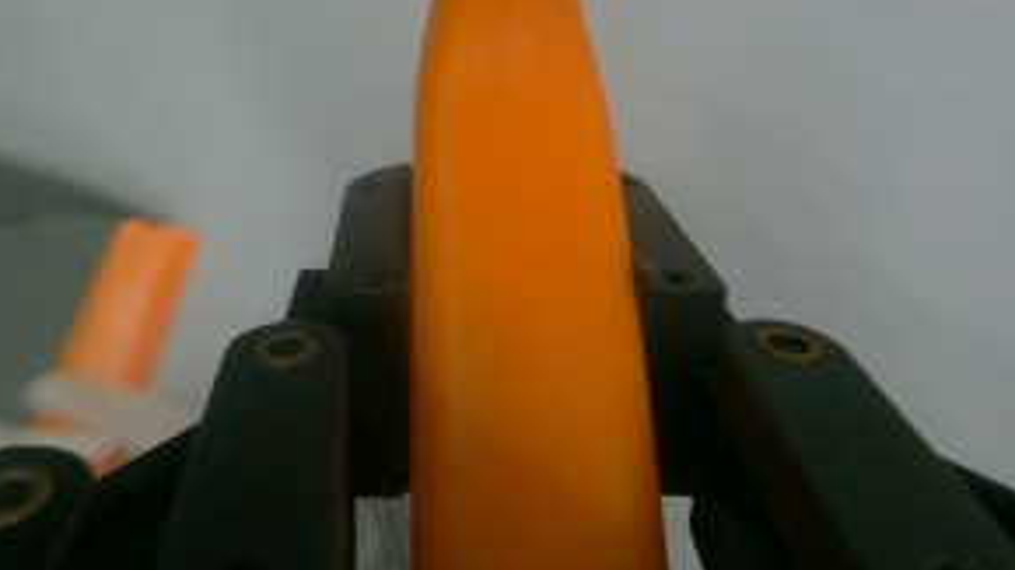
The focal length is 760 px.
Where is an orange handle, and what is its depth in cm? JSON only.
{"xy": [533, 438], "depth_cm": 7.0}
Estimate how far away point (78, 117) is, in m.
0.189
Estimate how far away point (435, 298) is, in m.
0.078
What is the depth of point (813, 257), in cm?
14.4
